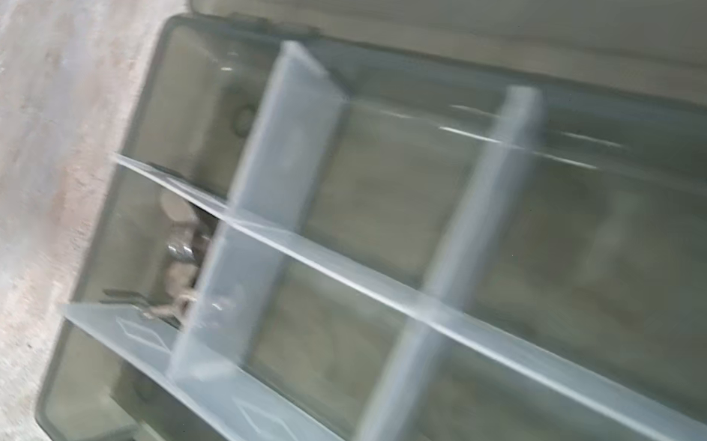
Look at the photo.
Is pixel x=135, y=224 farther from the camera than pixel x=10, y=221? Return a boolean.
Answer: False
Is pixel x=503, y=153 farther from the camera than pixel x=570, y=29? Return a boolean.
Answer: False
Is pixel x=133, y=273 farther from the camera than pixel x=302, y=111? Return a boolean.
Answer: True
